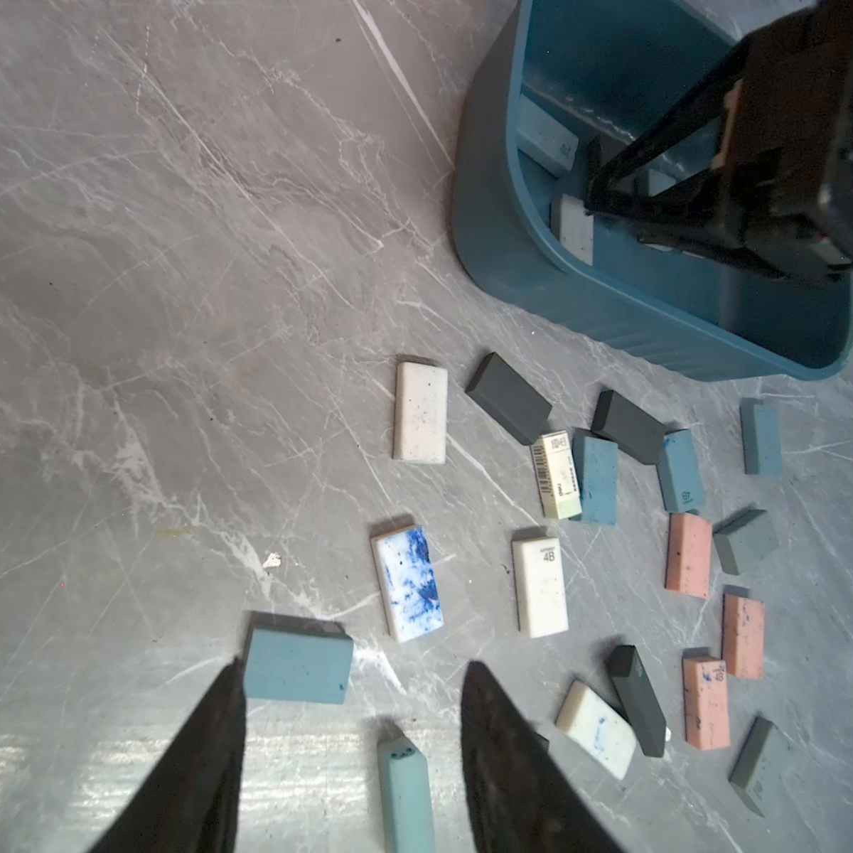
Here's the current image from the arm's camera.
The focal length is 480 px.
Q1. A vertical line starts at the photo's centre and slides sideways. To reach a side edge without ever crossing the light blue eraser, which way should it slide, right or left?
A1. right

Q2. Is the light blue eraser closer to the image's left edge than to its right edge?
A2. yes

